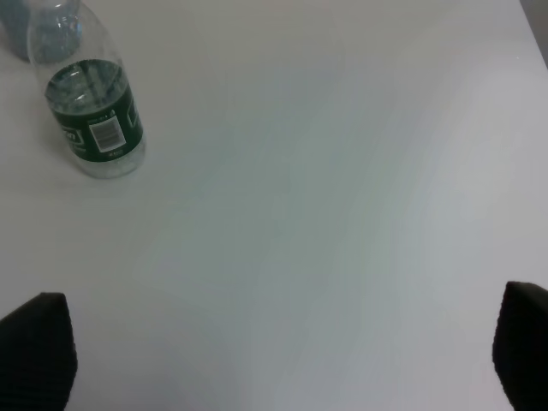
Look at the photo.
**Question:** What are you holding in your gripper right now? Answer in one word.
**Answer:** Nothing

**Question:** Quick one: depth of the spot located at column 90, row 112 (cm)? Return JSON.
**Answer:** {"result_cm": 34.4}

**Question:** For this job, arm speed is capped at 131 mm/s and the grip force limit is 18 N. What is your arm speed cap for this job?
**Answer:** My arm speed is capped at 131 mm/s.

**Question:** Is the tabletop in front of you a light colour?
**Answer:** Yes, it is.

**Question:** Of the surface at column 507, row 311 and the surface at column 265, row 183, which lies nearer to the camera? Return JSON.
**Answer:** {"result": "surface at column 507, row 311"}

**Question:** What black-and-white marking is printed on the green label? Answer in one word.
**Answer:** Barcode

